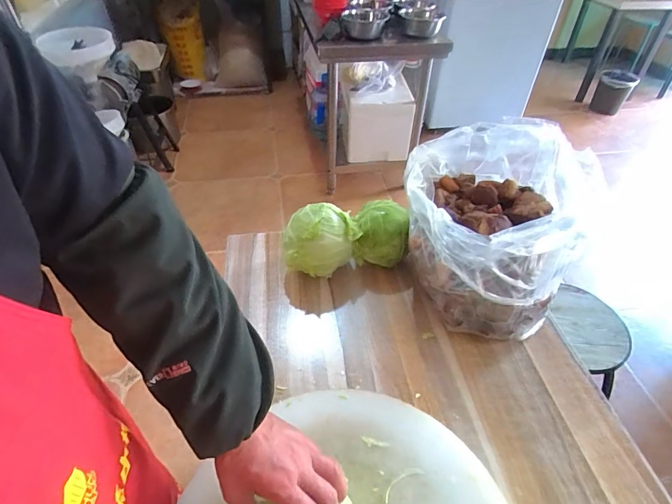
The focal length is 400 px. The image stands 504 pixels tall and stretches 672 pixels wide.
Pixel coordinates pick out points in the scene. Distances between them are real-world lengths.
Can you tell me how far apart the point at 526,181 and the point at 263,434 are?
725mm

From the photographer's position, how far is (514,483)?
54.4cm

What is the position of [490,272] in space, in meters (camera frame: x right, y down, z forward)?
(0.234, 0.031, 0.607)

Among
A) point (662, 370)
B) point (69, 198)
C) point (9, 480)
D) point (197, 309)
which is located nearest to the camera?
point (9, 480)

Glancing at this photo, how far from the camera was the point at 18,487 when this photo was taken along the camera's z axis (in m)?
0.21

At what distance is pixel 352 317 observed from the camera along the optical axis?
28.84 inches

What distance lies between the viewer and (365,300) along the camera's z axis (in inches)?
29.97

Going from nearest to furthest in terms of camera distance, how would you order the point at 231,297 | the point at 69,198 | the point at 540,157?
the point at 69,198 < the point at 231,297 < the point at 540,157

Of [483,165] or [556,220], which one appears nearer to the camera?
[556,220]

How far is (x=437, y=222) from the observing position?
0.60 meters

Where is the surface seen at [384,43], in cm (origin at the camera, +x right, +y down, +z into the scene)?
(22.0, -95.2, 183.2)

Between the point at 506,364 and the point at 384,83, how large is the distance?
1758 millimetres

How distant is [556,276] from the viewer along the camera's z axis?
2.080 ft

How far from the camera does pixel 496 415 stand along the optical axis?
0.61 metres

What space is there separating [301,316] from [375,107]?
1.68 metres

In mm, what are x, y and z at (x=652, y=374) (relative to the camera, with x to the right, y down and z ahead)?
(1216, 471, 1544)

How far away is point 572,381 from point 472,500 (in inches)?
10.87

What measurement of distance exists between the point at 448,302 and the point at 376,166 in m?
1.79

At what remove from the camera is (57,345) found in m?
0.26

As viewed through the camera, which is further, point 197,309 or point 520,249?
point 520,249

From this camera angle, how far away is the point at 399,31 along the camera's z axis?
1.86 meters
